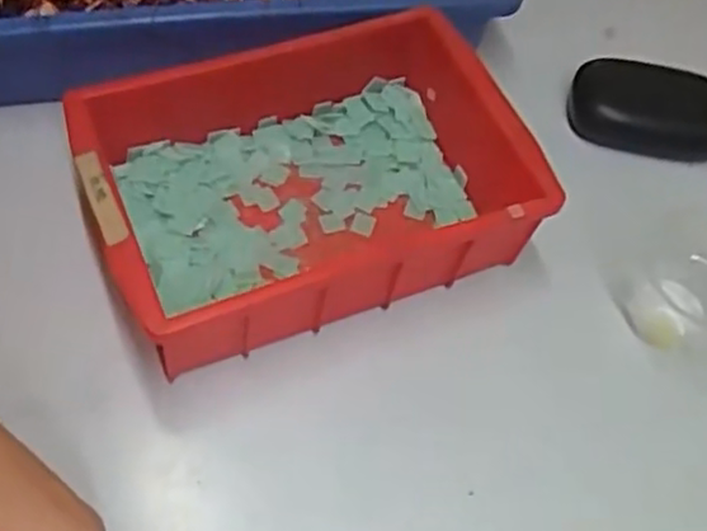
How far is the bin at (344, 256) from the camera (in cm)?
38.8
